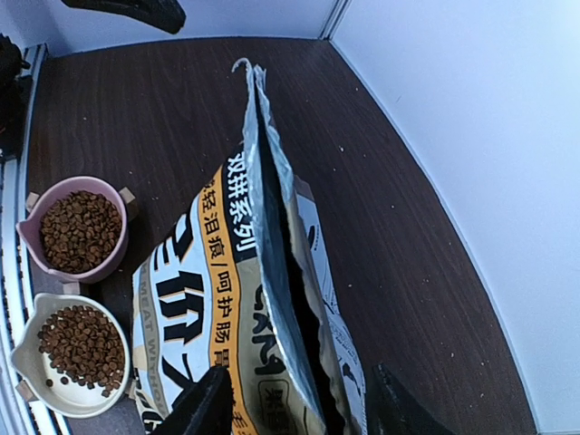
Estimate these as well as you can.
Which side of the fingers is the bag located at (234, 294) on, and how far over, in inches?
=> 1.2 left
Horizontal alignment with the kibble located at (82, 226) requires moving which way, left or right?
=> left
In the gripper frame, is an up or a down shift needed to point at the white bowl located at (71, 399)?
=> down
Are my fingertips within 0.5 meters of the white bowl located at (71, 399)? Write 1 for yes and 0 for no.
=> 1
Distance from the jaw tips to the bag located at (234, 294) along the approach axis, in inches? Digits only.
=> 1.9
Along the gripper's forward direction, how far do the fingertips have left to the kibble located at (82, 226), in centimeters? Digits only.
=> 19.4
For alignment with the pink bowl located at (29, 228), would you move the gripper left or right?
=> left
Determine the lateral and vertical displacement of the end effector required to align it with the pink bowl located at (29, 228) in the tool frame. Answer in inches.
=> 11.8 left / 1.2 down
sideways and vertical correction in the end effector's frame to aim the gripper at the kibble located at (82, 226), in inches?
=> 9.4 left / 1.5 down
